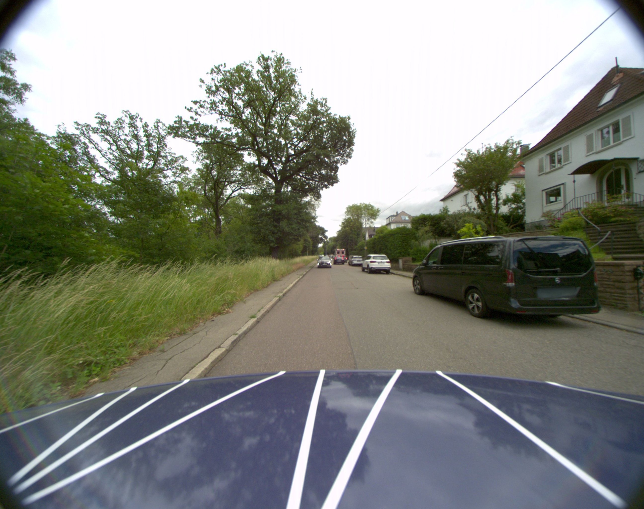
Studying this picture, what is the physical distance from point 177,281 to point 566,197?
2394cm

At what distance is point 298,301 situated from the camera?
843 centimetres

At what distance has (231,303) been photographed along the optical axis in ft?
23.3

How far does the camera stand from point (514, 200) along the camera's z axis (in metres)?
21.4

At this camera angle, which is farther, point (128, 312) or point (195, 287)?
point (195, 287)

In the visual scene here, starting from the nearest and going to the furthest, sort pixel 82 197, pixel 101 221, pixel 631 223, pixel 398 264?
pixel 82 197 → pixel 101 221 → pixel 631 223 → pixel 398 264

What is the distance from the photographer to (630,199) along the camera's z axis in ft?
41.4

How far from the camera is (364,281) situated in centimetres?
1371

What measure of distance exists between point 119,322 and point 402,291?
9.28 metres

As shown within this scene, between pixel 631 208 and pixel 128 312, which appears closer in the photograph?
pixel 128 312

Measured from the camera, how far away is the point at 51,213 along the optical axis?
5.09 m

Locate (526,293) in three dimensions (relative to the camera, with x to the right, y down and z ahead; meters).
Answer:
(3.87, 0.70, 4.31)

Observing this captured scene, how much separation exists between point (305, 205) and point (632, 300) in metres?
23.1

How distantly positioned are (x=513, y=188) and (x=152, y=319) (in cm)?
3204

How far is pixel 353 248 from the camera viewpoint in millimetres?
59996

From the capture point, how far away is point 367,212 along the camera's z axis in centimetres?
5718

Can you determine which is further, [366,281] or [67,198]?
[366,281]

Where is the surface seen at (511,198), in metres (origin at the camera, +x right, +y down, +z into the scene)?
(17.67, -5.45, 21.16)

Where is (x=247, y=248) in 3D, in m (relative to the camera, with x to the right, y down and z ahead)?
(-6.67, -0.74, 19.89)

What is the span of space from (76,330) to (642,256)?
53.7ft

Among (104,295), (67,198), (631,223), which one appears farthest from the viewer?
(631,223)

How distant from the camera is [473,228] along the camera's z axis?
46.5 feet

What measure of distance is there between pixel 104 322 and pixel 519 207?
28.5 meters
